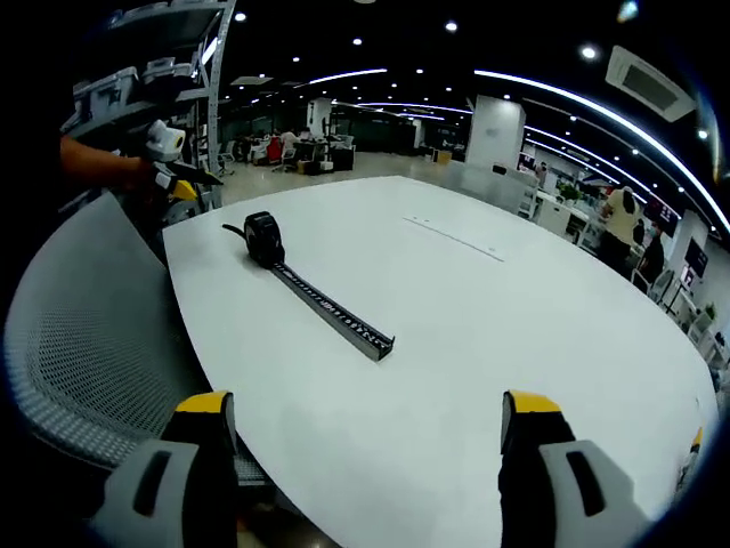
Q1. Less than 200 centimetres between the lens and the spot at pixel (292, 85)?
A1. No.

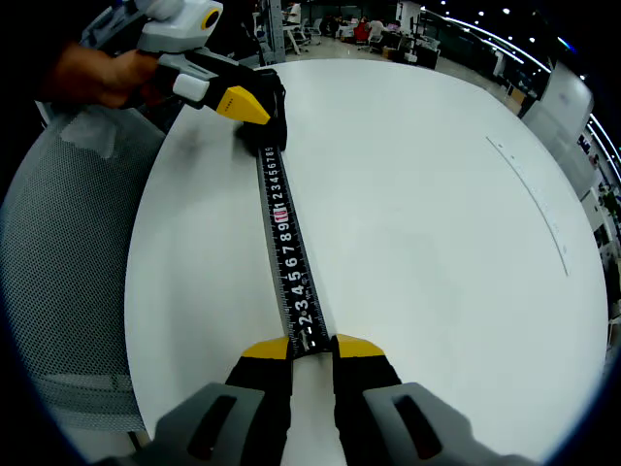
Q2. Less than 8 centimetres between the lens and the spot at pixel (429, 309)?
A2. No.

